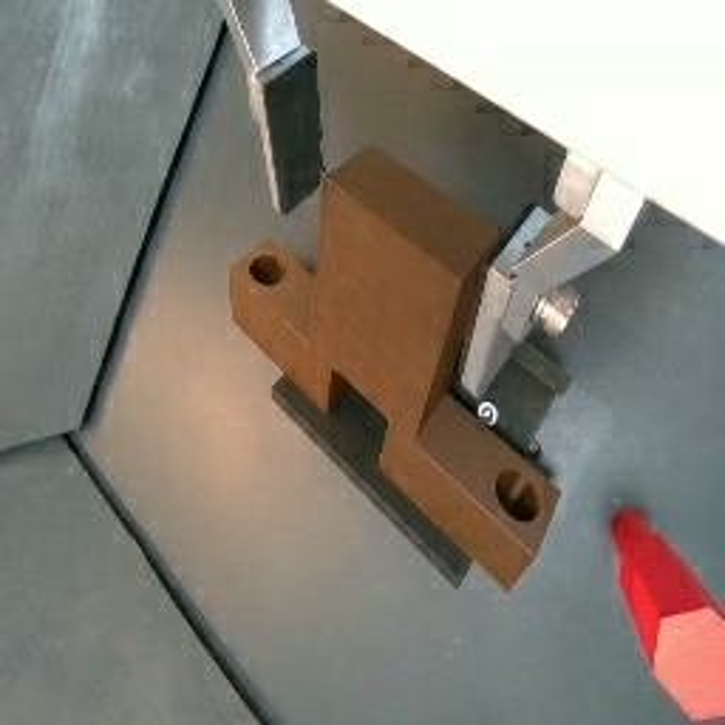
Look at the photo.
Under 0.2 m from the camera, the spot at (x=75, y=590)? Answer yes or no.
no
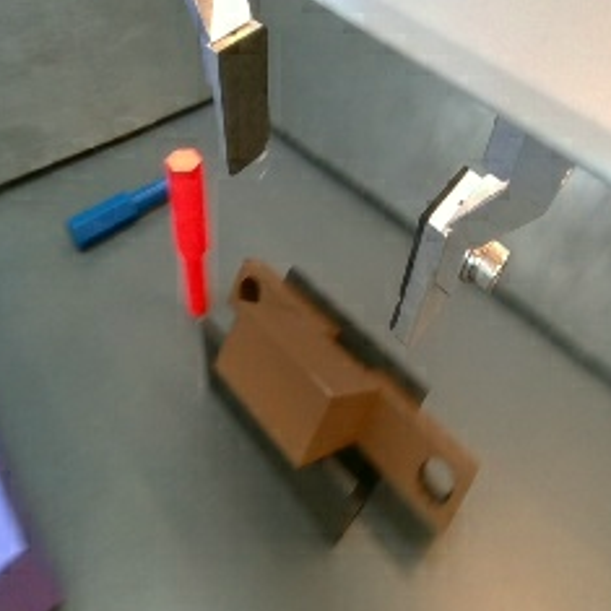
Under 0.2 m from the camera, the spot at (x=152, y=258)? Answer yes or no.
no
